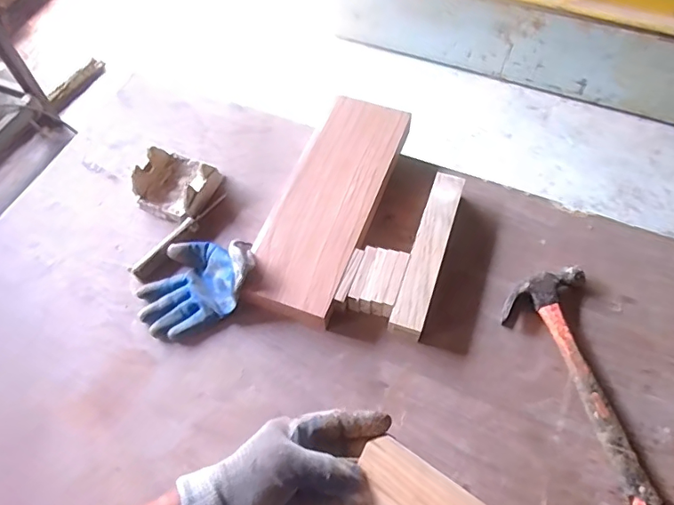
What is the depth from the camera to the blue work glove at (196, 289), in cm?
70.8
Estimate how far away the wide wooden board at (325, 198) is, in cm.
75.1
